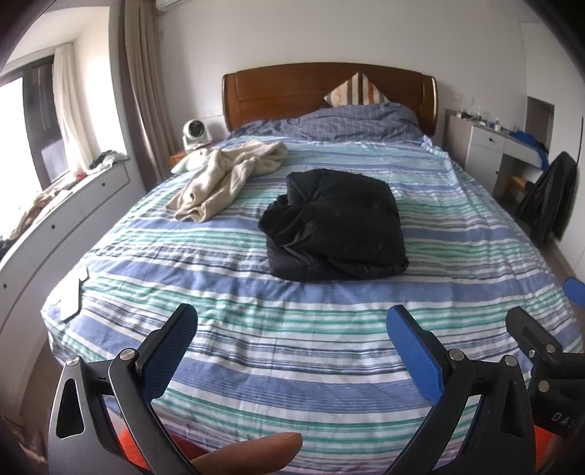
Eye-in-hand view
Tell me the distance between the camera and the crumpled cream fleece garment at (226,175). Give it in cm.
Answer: 81.7
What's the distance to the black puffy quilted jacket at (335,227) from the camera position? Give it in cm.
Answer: 36.3
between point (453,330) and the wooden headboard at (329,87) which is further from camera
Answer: wooden headboard at (329,87)
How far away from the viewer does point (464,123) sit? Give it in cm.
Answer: 119.6
